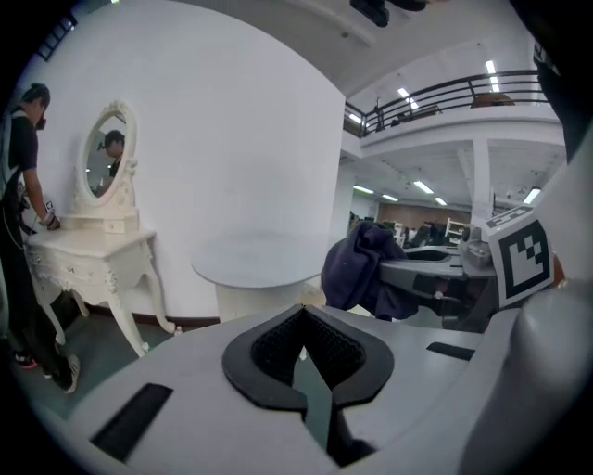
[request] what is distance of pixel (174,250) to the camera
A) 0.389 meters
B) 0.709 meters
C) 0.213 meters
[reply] B) 0.709 meters
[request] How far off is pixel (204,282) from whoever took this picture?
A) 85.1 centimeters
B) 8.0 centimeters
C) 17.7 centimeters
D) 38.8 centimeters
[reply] A) 85.1 centimeters
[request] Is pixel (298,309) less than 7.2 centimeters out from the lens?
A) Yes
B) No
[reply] B) No
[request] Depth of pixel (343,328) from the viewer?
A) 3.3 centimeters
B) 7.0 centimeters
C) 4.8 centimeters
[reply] B) 7.0 centimeters
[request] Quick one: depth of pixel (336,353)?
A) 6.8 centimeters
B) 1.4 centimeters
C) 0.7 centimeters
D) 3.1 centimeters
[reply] A) 6.8 centimeters
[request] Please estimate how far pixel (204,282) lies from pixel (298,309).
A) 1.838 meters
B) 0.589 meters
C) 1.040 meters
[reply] C) 1.040 meters
